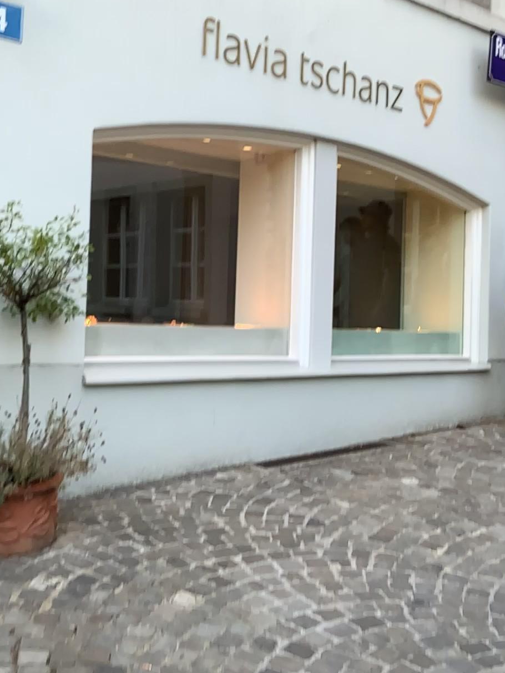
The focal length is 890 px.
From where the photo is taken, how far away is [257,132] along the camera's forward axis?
4720mm

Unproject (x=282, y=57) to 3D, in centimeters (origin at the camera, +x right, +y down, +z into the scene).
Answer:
(17, -155, 486)

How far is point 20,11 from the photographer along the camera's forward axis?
12.6ft

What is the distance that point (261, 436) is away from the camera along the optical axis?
16.0 ft

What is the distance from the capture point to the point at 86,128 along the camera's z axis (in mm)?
4083

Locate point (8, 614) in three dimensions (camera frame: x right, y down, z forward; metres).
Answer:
(-0.77, 0.87, 2.85)

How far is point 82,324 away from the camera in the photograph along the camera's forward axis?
13.1 ft

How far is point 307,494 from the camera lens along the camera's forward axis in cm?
427

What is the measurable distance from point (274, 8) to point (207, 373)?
2.06 meters

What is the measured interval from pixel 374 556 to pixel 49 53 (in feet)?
8.48

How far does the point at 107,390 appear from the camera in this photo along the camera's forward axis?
14.0 feet

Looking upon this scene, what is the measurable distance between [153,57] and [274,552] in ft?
7.98

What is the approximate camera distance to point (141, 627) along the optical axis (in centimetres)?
280

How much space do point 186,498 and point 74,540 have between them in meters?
0.70

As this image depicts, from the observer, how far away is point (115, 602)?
9.79 ft

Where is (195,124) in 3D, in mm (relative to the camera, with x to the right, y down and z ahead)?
(-293, -1082, 4470)
